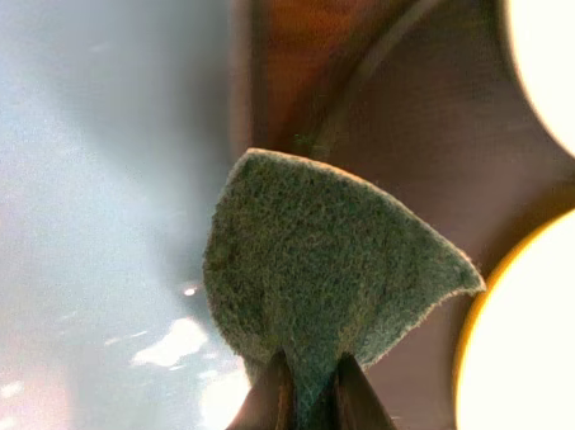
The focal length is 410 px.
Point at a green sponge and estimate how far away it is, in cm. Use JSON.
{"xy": [331, 270], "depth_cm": 8.9}
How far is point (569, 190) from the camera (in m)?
0.196
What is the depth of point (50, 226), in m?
0.162
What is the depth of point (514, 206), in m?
0.193
